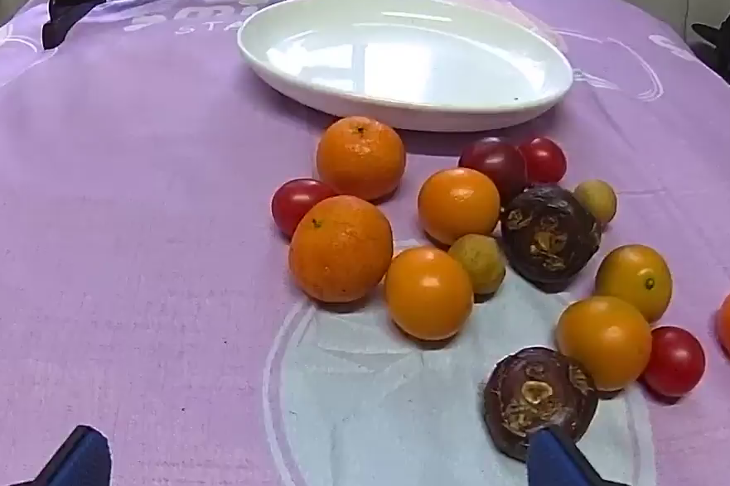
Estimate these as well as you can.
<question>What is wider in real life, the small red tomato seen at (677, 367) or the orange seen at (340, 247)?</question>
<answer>orange</answer>
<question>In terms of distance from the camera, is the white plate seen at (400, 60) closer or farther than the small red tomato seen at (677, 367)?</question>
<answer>farther</answer>
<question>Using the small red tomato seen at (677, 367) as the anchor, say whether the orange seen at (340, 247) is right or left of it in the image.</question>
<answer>left</answer>
